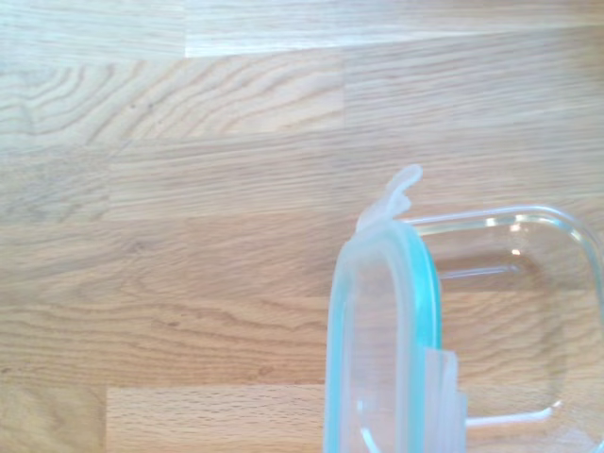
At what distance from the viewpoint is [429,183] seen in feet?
1.10

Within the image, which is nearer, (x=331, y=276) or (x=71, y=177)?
(x=331, y=276)

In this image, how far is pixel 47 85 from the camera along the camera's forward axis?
37.0cm

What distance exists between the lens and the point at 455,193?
0.33 m

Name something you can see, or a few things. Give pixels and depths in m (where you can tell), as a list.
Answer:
- dish (528, 310): 0.321 m
- lid (381, 340)

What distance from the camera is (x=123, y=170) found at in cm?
35.8

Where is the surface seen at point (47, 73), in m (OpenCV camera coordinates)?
(-0.171, -0.103, 0.371)

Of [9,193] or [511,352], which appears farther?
[9,193]

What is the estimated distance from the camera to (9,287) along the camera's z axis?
1.175ft

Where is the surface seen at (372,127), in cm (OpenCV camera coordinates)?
(3.8, -6.3, 34.3)

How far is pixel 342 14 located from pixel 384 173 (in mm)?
103

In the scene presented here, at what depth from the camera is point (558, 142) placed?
0.33 metres

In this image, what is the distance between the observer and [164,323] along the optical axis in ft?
1.13

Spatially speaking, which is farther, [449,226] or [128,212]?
[128,212]

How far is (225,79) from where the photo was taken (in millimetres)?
357

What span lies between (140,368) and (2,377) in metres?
0.09

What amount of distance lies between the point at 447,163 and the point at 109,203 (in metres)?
0.21

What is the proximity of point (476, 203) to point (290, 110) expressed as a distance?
12.5 cm
